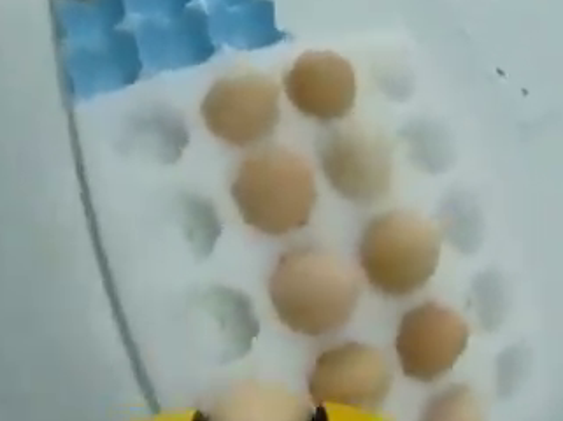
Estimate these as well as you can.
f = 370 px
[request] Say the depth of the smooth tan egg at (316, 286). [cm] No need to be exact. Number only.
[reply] 17
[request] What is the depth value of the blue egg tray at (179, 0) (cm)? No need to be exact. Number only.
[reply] 21
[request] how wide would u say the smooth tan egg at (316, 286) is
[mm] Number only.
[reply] 42
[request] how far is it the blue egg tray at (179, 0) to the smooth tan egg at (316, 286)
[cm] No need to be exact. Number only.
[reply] 21
